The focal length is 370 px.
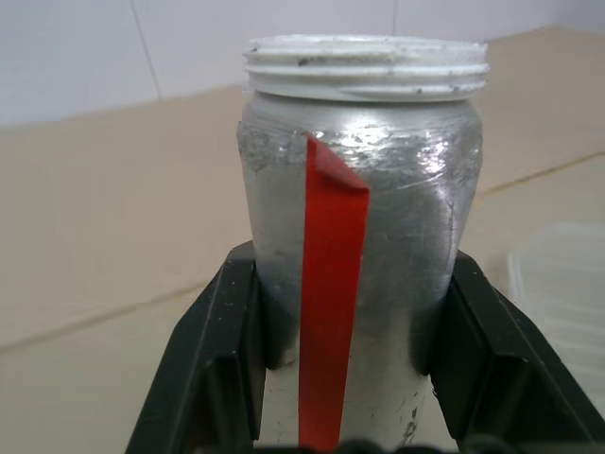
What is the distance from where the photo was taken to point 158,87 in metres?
0.518

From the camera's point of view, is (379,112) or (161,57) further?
(161,57)

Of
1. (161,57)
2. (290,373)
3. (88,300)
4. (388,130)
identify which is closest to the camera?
(388,130)

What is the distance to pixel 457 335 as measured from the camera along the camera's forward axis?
6.8cm

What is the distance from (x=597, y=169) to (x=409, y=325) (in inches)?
13.20

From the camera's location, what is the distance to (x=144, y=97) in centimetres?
51.8

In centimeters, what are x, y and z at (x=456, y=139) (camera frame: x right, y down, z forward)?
(2.5, -1.4, 6.0)

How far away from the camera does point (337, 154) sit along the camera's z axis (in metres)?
0.057

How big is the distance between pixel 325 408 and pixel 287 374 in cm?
1.0

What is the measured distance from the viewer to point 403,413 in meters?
0.083

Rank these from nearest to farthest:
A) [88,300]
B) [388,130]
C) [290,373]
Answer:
[388,130]
[290,373]
[88,300]

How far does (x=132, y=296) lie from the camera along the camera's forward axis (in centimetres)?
22.8

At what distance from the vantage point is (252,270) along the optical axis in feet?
0.246

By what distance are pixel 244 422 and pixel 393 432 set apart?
0.039 m

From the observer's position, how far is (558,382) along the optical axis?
0.192 ft

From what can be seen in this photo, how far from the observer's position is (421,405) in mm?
88

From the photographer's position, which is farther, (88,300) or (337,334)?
(88,300)

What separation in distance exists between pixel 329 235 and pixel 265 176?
1.5 cm

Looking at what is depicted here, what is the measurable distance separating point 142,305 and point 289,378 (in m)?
0.172

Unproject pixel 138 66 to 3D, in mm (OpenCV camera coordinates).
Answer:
(-220, -217, 495)

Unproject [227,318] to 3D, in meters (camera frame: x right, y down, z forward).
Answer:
(-0.013, 0.015, 0.064)

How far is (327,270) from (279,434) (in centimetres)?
5.2

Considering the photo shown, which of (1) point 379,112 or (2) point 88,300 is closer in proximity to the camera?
(1) point 379,112
